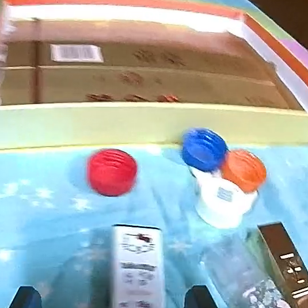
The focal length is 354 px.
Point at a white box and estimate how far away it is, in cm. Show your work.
Location: (138, 305)
Endpoints: (109, 302), (165, 302)
Size in the image = 165 - 109 = 56 px
Actual size ≈ 2.6 cm
Depth = focal length · actual size / size in the image = 354 · 2.6 / 56 = 16.4 cm
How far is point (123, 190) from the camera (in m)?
0.205
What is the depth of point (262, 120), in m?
0.236
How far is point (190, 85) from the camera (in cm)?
29.0
